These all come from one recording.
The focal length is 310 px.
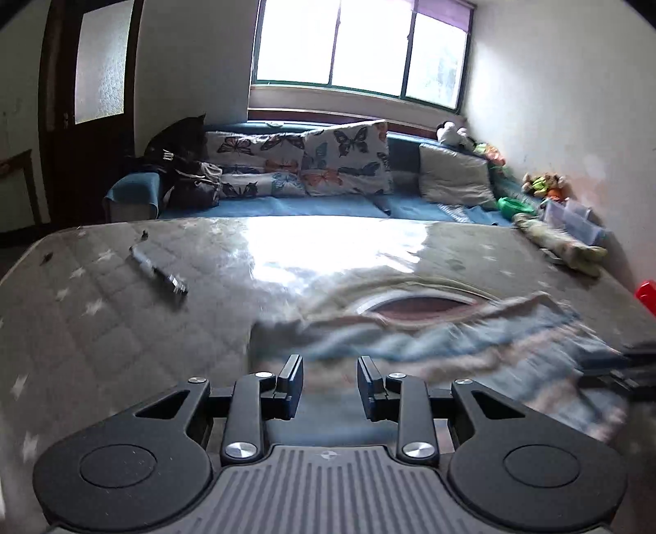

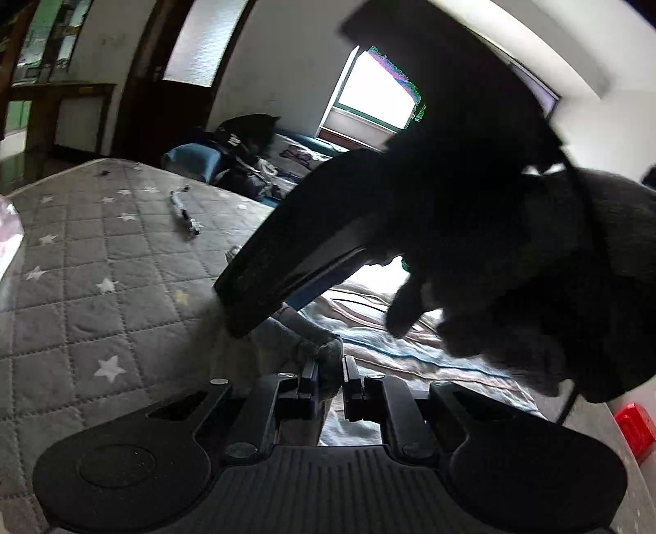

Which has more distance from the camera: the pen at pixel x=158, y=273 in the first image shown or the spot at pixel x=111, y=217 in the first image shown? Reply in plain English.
The spot at pixel x=111, y=217 in the first image shown is the farther one.
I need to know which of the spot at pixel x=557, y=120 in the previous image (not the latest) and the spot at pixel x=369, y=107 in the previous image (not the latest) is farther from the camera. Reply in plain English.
The spot at pixel x=369, y=107 in the previous image (not the latest) lies farther out.
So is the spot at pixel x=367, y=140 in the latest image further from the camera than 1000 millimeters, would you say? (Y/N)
Y
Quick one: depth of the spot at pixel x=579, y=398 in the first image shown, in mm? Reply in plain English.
It's roughly 217 millimeters from the lens.
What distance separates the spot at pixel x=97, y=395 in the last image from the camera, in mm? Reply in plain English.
Roughly 161 millimeters from the viewpoint.
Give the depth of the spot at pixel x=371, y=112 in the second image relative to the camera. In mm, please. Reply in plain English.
2410 millimeters from the camera.
